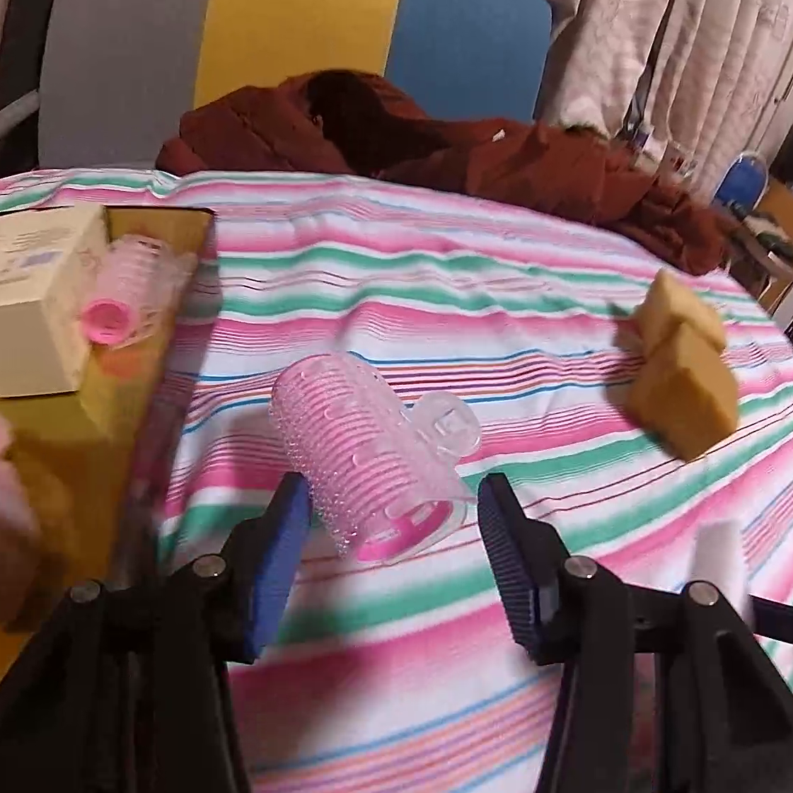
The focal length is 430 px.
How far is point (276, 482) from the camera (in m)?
0.172
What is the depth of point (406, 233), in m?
0.338
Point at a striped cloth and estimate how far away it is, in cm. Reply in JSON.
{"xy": [474, 311], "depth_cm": 29.5}
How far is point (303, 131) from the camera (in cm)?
52.6
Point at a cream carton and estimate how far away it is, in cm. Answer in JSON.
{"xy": [21, 311], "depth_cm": 12.2}
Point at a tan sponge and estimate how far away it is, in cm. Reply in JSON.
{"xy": [681, 376], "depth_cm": 23.1}
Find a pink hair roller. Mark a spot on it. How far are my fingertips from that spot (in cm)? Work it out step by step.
Where the fingertips would meet: pixel (392, 480), depth ≈ 13.1 cm
Pink hair roller: pixel (366, 453), depth ≈ 11.0 cm
Ahead = object depth − fingertip depth = 11.0 − 13.1 = -2.1 cm
Right of the fingertips ≈ -0.7 cm
Down from the fingertips ≈ -1.3 cm
Total distance = √(ahead² + right² + down²) = √((-2.1)² + (-0.7)² + (-1.3)²) = 2.6 cm
